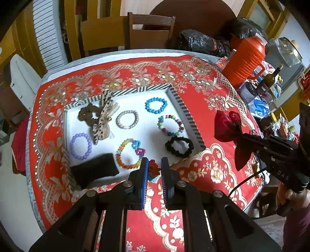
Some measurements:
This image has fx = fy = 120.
Q1. Which is the more distant of the striped tray at column 178, row 99 and the brown scrunchie at column 87, row 115?
A1. The striped tray is further away.

Q2. Estimate the distance from the camera to the spot at pixel column 246, row 194.
A2. Somewhere near 275mm.

Q3. depth from camera for the black scrunchie at column 179, row 147
A3. The depth is 306mm.

Q4. Kindly provide the distance between the striped tray at column 178, row 99 and the black scrunchie at column 179, row 147.
A4. About 144mm, straight-line.

Q5. depth from camera for the leopard bow at column 104, row 120
A5. 282mm or so.

Q6. At what distance from the camera does the spot at pixel column 233, row 181 appear?
A6. The spot at pixel column 233, row 181 sits about 292mm away.

